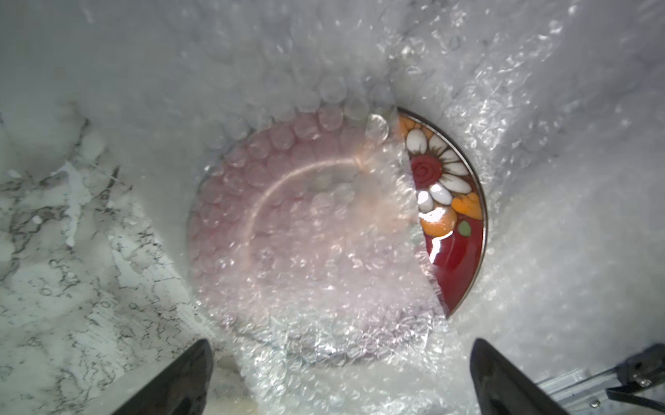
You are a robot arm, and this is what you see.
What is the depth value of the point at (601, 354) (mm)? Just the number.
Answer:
241
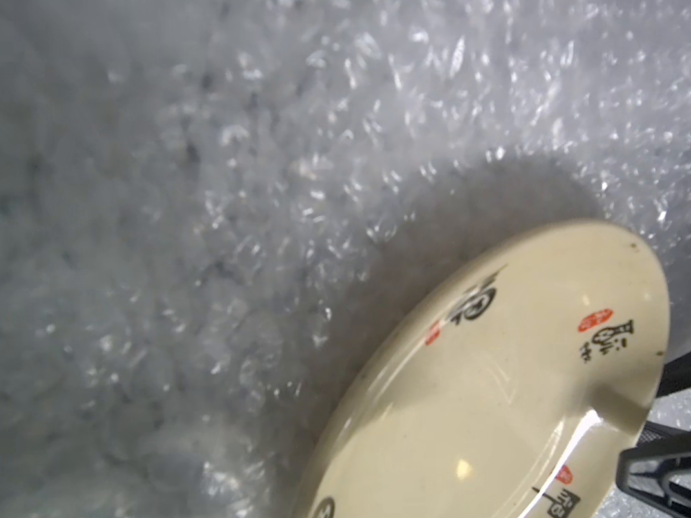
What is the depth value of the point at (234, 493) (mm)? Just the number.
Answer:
99
